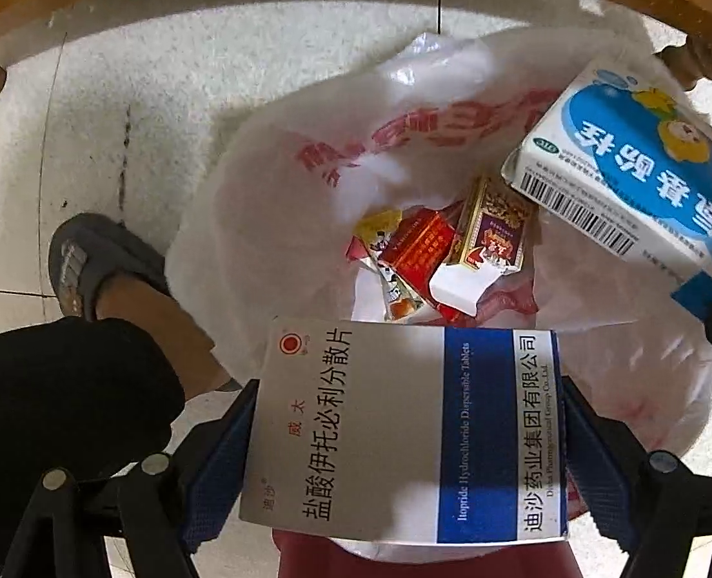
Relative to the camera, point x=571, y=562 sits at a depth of 227mm.
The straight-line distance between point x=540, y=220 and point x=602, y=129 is 218mm.
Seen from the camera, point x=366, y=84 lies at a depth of 131mm.
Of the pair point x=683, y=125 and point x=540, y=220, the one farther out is point x=540, y=220.
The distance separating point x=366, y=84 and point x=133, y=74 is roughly 381mm.
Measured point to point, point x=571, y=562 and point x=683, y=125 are 319mm apart.
